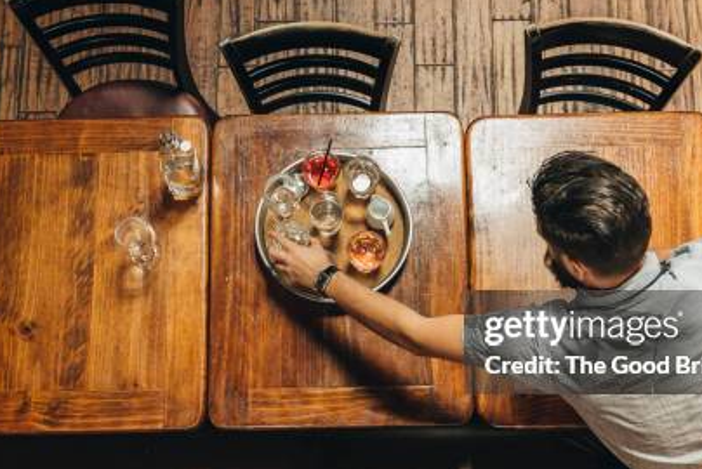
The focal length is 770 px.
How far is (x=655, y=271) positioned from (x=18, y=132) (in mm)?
1593

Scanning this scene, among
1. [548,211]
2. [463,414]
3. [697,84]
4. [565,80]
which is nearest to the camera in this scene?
[548,211]

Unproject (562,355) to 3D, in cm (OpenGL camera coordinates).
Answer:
(43, -25, -158)

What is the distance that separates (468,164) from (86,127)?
0.99 m

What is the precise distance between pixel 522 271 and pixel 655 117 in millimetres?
532

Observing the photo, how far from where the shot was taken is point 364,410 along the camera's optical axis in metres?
1.81

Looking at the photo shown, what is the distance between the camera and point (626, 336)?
5.00ft

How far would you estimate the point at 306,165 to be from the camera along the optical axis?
191 centimetres

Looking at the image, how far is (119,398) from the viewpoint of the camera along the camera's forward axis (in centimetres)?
185

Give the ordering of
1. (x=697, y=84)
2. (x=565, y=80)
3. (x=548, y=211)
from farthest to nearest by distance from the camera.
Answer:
(x=697, y=84) → (x=565, y=80) → (x=548, y=211)

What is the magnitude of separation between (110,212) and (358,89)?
82 centimetres

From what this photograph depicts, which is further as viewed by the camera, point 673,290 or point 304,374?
point 304,374

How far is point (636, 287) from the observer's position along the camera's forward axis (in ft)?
5.04

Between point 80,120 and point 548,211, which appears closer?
point 548,211

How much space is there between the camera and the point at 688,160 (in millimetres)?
1897

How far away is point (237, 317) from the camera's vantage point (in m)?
1.87

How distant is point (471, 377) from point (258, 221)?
0.64m

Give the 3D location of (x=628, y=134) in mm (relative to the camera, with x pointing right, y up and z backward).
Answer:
(700, 252, -1924)

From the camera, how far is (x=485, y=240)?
188cm

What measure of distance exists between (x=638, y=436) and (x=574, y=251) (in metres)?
0.42

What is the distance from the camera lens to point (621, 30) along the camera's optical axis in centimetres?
206

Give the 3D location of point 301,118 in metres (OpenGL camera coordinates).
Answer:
(-0.13, 0.30, -1.99)
